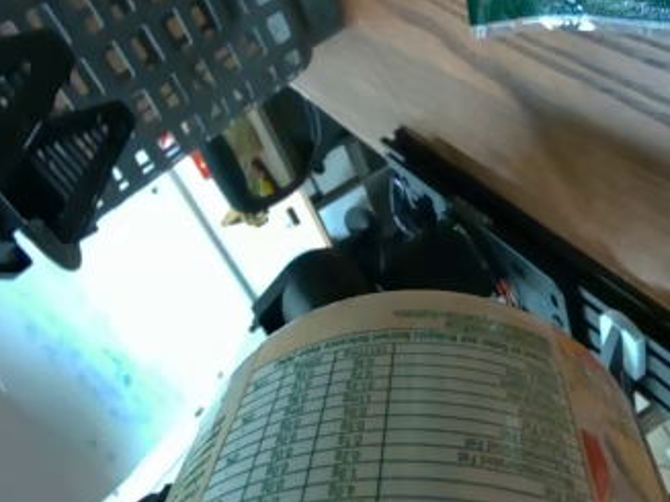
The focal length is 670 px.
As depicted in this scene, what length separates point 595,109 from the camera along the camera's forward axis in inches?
11.11

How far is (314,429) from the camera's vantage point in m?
0.073

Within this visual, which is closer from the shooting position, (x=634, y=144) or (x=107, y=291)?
(x=634, y=144)

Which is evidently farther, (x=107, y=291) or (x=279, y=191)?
(x=107, y=291)

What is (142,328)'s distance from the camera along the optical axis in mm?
2857

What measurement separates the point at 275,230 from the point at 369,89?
205.9 centimetres

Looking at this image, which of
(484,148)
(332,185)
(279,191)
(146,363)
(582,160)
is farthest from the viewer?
(146,363)

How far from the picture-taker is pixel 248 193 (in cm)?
221.5

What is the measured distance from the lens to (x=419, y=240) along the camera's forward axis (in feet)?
1.406

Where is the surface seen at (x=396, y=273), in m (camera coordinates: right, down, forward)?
(0.039, 0.014, 0.413)

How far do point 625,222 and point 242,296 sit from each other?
2649mm

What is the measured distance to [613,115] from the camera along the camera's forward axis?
0.271 m

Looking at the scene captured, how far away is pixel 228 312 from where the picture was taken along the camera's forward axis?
291.9 centimetres

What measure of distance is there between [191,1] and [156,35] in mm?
34

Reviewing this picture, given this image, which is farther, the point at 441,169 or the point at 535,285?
the point at 441,169

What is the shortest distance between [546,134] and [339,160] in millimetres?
2102

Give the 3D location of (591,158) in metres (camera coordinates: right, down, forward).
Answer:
(0.122, -0.044, 0.306)

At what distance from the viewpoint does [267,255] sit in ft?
8.717

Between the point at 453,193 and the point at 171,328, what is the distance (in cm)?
258.2

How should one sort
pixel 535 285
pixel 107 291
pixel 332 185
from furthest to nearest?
pixel 107 291, pixel 332 185, pixel 535 285

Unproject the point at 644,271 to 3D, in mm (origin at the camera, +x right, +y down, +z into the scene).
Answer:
(154, 10, 314)

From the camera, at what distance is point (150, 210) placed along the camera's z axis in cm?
262.3

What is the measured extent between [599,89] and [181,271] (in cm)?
260.9
